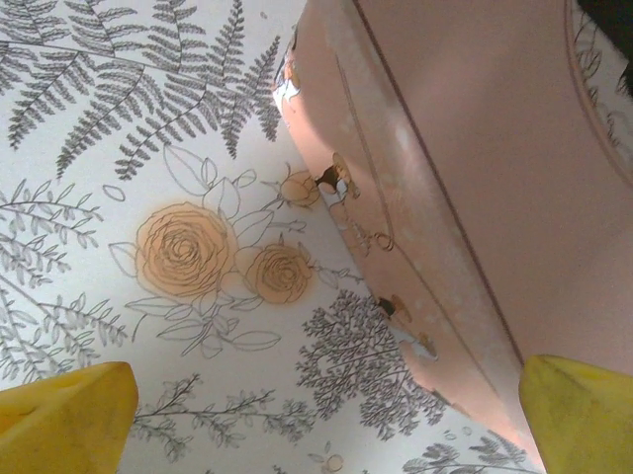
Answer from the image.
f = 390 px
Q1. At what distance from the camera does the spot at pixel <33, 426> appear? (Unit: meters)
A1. ~0.064m

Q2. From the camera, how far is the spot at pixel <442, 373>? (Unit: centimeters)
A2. ~15.4cm

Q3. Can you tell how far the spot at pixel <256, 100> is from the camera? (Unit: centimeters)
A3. ~17.3cm

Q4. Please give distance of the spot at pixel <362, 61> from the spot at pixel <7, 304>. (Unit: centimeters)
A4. ~15.1cm

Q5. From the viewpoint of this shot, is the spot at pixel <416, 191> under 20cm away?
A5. Yes

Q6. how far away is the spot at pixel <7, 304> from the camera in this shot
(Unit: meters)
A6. ~0.141m

